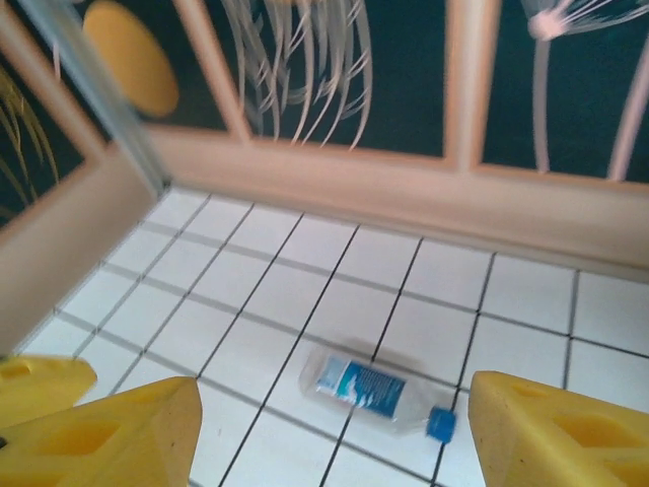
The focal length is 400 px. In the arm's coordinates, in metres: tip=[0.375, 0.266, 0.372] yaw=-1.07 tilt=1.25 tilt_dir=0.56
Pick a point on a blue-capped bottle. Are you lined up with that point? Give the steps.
Blue-capped bottle: at (370, 391)
Spot straight below the gripper: below the picture
Error right in the picture ≈ -0.013 m
Error up in the picture ≈ 0.138 m
Picture right, in the arm's axes = (cos(yaw), sin(yaw)) = (cos(-1.07), sin(-1.07)) = (0.480, -0.877)
Picture up, in the arm's axes = (-sin(yaw), cos(yaw)) = (0.877, 0.480)
Move = error right × picture right + error up × picture up = -0.013 × (0.480, -0.877) + 0.138 × (0.877, 0.480) = (0.115, 0.078) m
New position = tip + move = (0.375, 0.266) + (0.115, 0.078) = (0.490, 0.344) m
Distance to move = √(0.115² + 0.078²) = 0.139 m
Lined up (within 0.02 m)? 0.139 ≥ 0.02, so no
